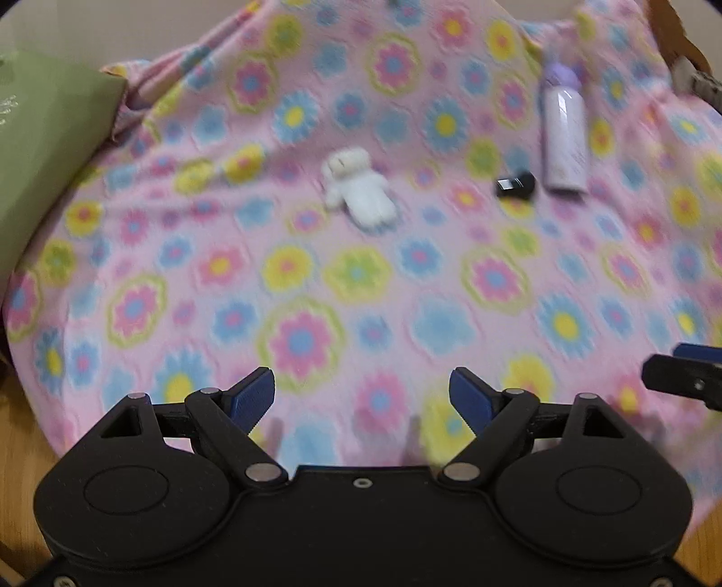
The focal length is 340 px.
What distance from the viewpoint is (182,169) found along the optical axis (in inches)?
14.18

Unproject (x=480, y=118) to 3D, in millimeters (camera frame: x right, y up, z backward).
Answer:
(150, 228, -375)

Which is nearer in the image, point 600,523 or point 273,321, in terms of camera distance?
point 600,523

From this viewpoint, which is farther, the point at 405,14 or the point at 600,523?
the point at 405,14

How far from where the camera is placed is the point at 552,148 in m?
0.37

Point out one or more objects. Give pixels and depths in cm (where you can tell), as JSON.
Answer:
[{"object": "small white plush toy", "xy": [358, 189], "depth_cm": 35.2}, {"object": "pink flowered blanket", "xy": [361, 288], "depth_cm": 29.7}, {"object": "lilac bottle", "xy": [564, 130], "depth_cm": 35.2}, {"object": "green pillow", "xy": [41, 148]}]

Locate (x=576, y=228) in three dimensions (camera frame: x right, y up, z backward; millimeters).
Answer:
(264, 82, -354)

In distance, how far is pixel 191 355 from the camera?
24.5cm

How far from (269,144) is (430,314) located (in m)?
0.28

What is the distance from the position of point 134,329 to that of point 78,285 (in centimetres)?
11.0

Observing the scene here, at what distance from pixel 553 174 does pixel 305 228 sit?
328 millimetres

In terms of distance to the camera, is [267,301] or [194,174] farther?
[194,174]

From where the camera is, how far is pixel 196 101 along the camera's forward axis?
0.34m

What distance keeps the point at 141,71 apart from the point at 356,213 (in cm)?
39.9

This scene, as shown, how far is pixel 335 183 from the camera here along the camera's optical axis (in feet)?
1.17

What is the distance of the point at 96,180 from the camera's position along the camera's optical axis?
0.31 metres

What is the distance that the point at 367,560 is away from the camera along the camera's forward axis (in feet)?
0.13

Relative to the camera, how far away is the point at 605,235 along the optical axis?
0.34 meters
